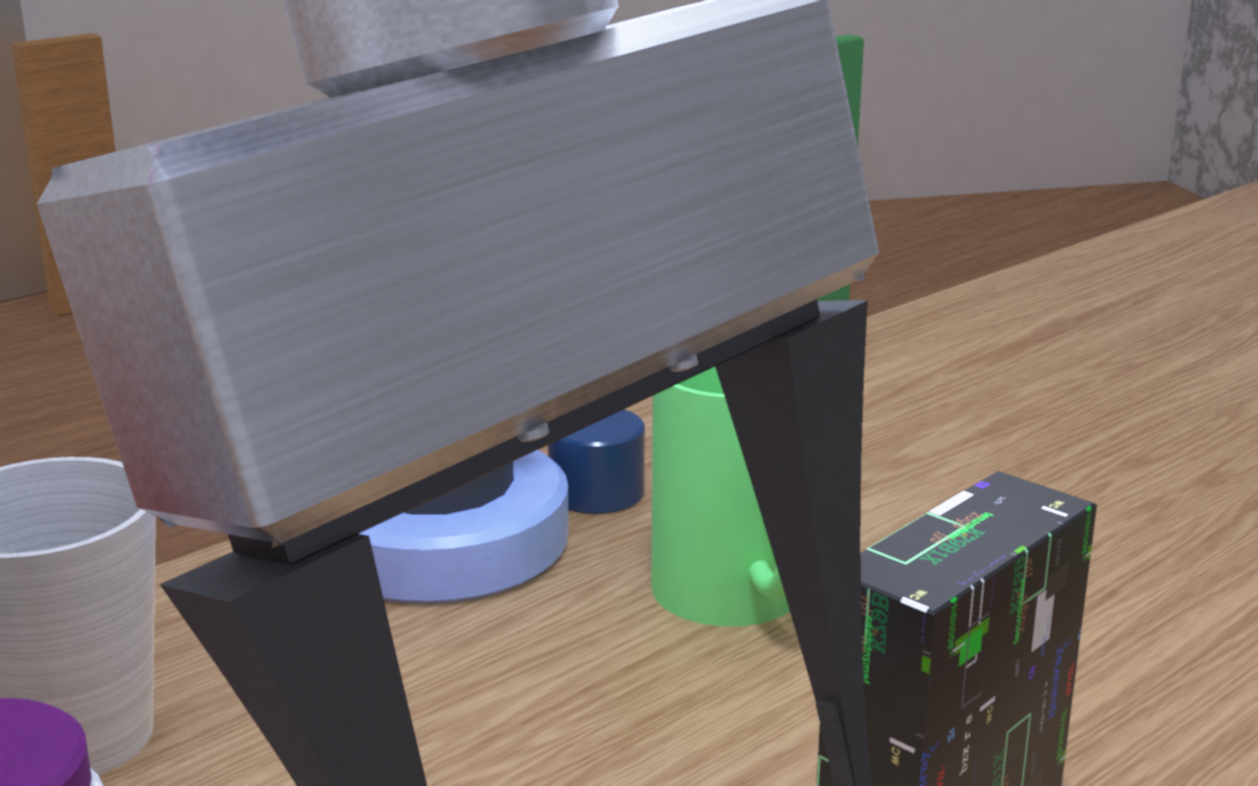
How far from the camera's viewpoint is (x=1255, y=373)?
3.344 feet

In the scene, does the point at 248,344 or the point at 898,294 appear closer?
the point at 248,344

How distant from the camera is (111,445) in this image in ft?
8.718

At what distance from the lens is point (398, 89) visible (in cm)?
22.9

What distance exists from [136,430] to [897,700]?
0.872 ft

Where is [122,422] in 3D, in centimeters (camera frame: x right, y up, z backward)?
(-7.4, -0.4, -23.3)

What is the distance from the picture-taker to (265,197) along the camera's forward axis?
0.693ft

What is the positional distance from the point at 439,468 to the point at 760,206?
0.252 ft

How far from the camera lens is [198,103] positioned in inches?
140.95

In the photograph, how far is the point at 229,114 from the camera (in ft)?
11.828

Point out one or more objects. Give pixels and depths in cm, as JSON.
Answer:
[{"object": "cylinder", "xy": [603, 464], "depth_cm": 82.3}]

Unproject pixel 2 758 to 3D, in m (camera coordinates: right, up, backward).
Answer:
(-0.165, -0.096, -0.417)

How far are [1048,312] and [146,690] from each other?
71.6 cm

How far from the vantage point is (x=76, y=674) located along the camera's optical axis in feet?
1.967

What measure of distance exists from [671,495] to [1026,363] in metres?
0.404

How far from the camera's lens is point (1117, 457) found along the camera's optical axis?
2.957 feet

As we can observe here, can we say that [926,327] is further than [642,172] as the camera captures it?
Yes

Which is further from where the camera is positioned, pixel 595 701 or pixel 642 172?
pixel 595 701
